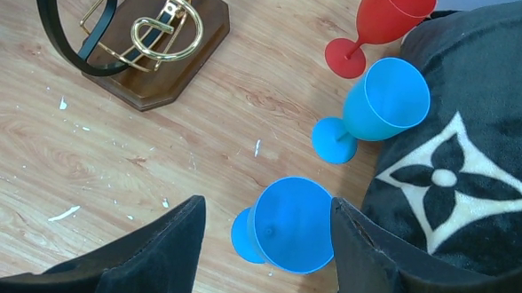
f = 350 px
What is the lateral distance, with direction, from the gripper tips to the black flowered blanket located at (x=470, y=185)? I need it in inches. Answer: Right: 7 inches.
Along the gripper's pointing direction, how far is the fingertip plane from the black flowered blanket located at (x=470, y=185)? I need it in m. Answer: 0.10 metres.
